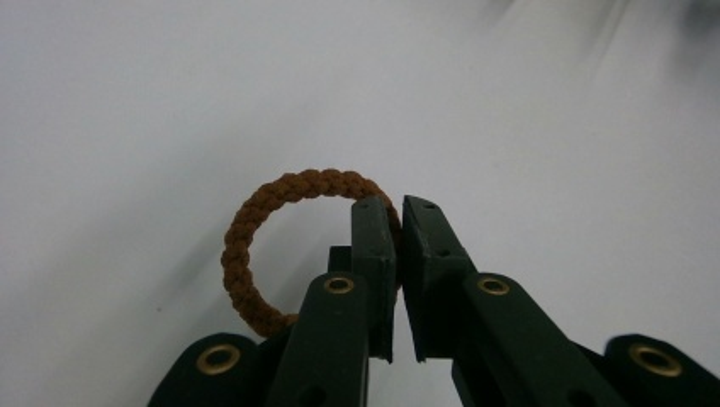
the spot at pixel (x=309, y=167) depth from viewpoint (cm) = 17.5
depth reading for the spot at pixel (x=685, y=243) (cm) = 19.5
camera-to-spot at pixel (x=223, y=367) distance (cm) = 5.4
